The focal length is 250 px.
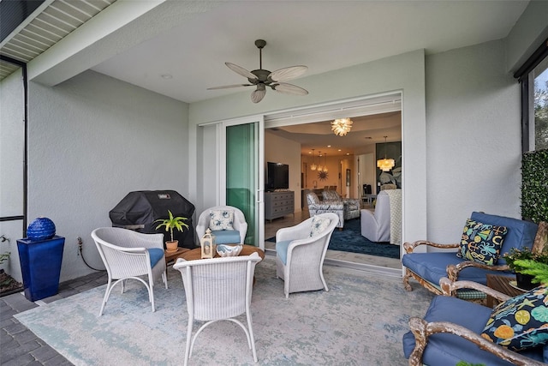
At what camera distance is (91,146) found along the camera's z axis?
3705 mm

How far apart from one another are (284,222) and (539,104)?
6.10 m

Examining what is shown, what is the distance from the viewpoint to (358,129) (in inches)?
295

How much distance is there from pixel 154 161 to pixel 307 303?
3.63 m

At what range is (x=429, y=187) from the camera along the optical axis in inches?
132

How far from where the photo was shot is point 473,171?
3.12 m

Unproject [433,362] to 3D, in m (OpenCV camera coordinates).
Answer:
(0.80, 0.90, 1.24)

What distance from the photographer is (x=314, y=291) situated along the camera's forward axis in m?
2.97

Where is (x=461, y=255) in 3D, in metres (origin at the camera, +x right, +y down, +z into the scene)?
(1.96, 0.75, 2.58)

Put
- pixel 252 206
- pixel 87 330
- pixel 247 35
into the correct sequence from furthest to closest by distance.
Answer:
pixel 252 206 > pixel 247 35 > pixel 87 330

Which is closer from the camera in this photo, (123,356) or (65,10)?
(123,356)

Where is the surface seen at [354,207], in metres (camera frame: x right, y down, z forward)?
(2.49, 0.74, 7.59)

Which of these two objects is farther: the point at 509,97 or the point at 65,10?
the point at 509,97

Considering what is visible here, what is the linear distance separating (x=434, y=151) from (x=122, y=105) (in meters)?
4.83

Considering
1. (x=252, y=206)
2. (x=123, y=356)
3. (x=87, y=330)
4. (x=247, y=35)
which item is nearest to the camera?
(x=123, y=356)

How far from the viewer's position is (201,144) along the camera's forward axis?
5.34m

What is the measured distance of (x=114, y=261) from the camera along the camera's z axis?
2.54 metres

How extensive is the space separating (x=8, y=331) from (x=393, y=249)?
523 centimetres

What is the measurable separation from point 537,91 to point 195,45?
3.84 m

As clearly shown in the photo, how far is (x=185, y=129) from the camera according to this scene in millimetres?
5195

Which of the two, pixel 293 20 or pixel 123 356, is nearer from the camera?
pixel 123 356

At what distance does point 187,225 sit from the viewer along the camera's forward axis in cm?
408

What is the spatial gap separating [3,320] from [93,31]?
9.58 ft
